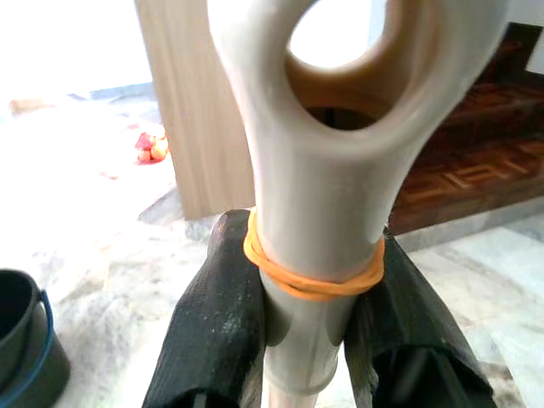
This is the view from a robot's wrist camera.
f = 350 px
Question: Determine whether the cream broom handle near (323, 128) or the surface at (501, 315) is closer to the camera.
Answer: cream broom handle near (323, 128)

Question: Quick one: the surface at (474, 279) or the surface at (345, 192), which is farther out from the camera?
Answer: surface at (474, 279)

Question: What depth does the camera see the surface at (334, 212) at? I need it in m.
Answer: 0.07

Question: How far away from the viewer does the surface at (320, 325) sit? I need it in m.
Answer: 0.07

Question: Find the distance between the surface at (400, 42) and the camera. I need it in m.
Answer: 0.06

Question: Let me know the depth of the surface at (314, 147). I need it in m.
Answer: 0.06

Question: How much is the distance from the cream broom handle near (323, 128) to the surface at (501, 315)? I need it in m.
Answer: 1.14

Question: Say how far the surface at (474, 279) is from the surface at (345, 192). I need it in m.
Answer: 1.19

